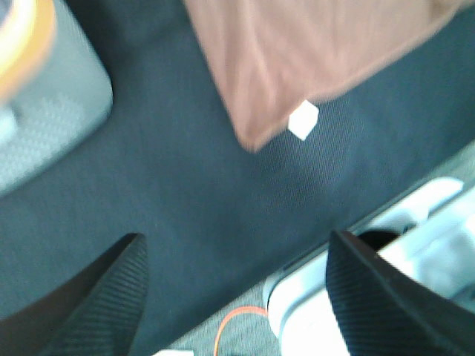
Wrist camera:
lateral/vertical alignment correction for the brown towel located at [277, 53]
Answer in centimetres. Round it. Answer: right: 5, up: 4
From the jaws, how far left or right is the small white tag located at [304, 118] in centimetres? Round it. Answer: right: 8
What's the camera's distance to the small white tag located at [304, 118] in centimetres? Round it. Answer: 39
